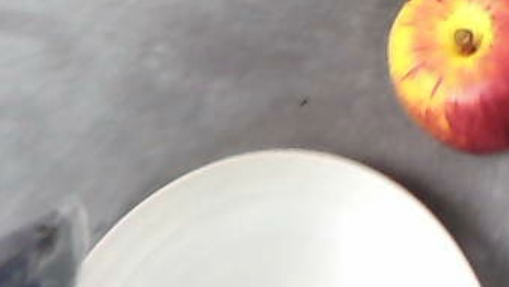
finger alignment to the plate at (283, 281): left: 1.7 centimeters, then down: 11.5 centimeters
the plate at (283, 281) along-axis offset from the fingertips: 13.4 centimeters
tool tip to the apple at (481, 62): 13.4 centimeters
